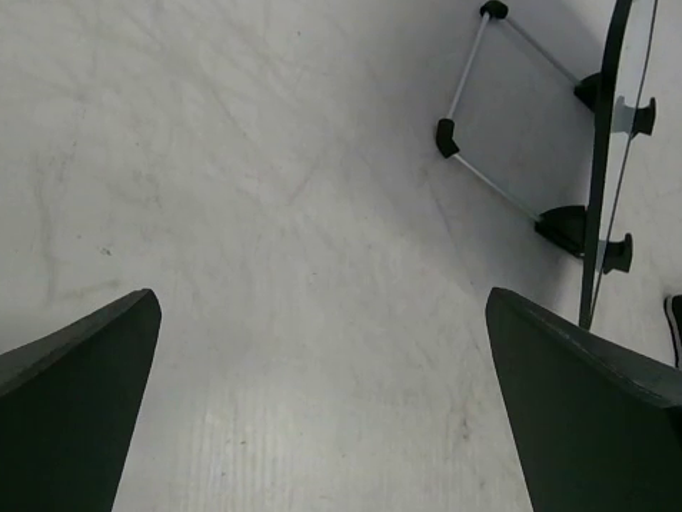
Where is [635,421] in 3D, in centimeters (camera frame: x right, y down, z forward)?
(4.2, 2.3, 8.0)

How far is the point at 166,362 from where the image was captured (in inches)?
9.37

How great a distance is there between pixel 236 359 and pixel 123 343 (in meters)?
0.134

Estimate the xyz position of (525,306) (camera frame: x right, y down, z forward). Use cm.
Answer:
(4.2, 1.1, 12.8)

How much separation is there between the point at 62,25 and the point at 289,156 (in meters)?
0.124

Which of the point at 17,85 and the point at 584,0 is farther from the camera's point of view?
the point at 584,0

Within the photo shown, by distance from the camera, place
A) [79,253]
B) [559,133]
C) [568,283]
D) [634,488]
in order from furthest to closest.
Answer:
[559,133] → [568,283] → [79,253] → [634,488]

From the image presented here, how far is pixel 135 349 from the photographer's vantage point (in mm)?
130

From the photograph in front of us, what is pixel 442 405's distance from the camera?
31.1 centimetres

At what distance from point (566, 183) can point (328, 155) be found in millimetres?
212

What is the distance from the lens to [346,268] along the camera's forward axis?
30.0 cm

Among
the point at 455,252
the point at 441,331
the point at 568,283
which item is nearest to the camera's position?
the point at 441,331

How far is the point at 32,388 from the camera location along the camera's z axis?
0.283 ft

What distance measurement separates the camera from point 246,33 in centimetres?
30.3

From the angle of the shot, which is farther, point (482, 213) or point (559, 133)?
point (559, 133)

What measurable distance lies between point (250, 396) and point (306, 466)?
1.65 inches

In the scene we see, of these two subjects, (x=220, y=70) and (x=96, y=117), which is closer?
(x=96, y=117)

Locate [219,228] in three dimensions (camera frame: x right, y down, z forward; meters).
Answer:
(-0.058, -0.013, 0.267)

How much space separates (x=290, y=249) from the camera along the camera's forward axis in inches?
11.19

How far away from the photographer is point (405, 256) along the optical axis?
1.062 feet

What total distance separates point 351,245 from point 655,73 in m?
0.439

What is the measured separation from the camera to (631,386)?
8.4 centimetres

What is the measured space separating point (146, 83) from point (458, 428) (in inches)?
9.55
